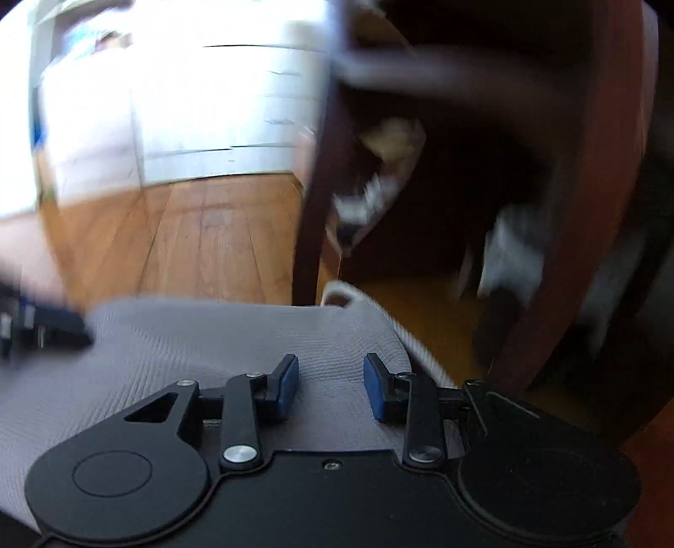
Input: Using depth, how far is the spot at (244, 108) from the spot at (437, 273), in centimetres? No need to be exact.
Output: 95 cm
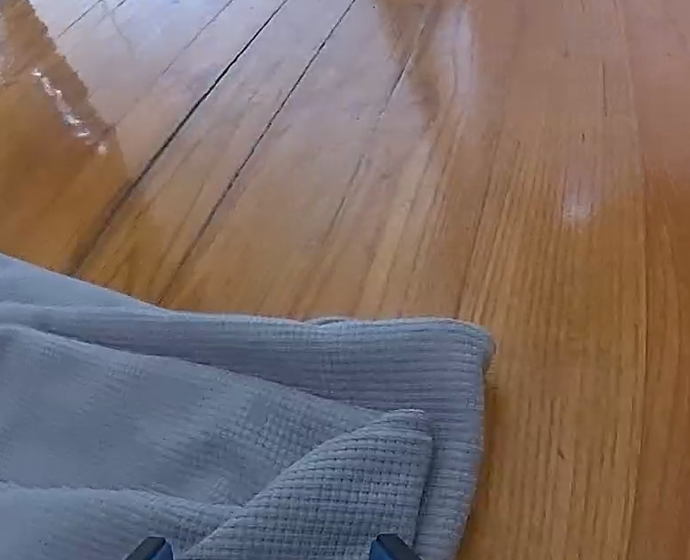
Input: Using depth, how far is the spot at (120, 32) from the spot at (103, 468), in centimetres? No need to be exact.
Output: 54 cm
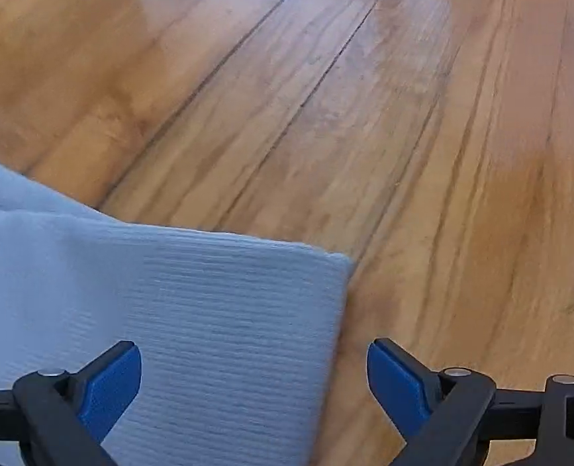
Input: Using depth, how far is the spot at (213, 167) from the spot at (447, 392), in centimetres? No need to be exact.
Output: 18 cm
